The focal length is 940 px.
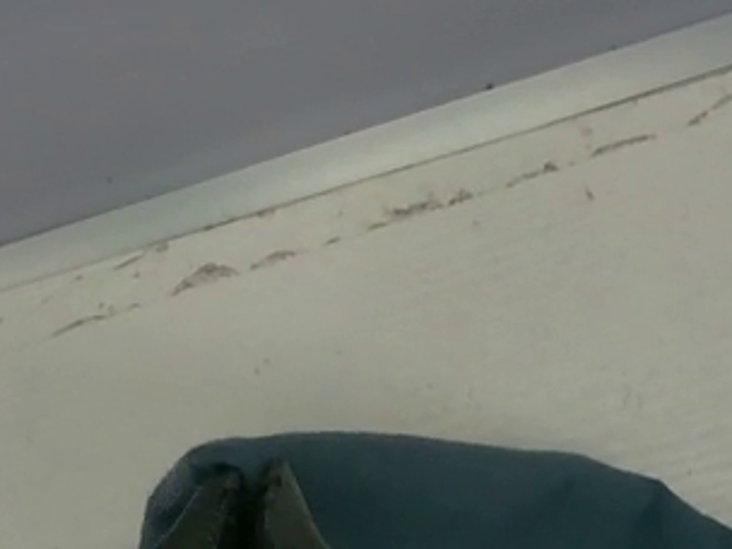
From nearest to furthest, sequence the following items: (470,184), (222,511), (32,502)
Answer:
(222,511)
(32,502)
(470,184)

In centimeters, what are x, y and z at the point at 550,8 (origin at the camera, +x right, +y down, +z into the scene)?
(5.6, -8.2, 30.4)

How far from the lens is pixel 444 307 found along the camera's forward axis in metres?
0.304

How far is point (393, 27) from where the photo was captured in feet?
0.922

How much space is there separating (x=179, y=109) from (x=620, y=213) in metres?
0.145

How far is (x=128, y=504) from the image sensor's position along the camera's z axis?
28.3 centimetres

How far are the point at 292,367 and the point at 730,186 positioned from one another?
0.154 m

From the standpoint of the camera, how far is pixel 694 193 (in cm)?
31.7

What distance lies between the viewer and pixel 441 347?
300 millimetres

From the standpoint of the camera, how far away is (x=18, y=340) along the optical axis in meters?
0.300

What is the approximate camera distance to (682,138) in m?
0.323

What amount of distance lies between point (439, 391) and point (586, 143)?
0.098 meters

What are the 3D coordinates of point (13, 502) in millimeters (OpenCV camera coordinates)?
(-111, 71, 283)

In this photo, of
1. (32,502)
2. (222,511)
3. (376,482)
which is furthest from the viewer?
(32,502)

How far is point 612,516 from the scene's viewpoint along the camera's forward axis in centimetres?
26.7

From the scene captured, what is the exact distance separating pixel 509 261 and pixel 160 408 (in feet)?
0.399

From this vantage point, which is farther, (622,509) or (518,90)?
(518,90)

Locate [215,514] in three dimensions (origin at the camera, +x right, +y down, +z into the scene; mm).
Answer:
(-19, 31, 117)

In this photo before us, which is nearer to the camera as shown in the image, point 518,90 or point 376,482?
point 376,482

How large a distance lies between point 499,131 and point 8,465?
0.195 metres

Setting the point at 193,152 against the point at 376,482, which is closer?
the point at 376,482

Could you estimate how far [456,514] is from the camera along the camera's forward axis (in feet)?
0.848

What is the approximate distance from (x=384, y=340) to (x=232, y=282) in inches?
2.09
